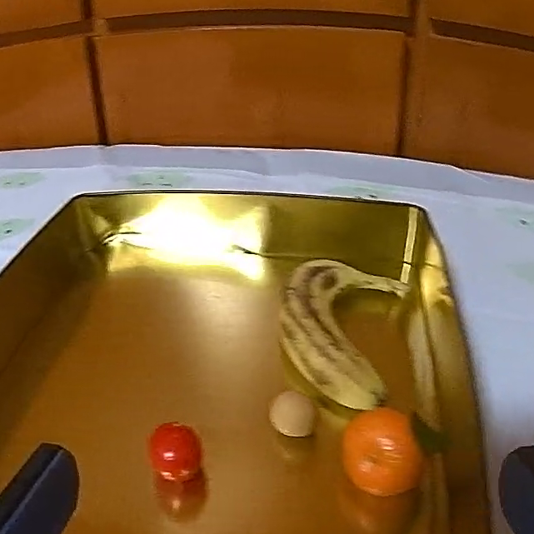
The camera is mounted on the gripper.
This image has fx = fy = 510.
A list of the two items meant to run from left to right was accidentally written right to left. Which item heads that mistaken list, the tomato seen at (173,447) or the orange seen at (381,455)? the orange
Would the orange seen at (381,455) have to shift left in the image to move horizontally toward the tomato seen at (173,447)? yes
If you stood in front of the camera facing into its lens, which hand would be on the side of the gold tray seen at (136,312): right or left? right
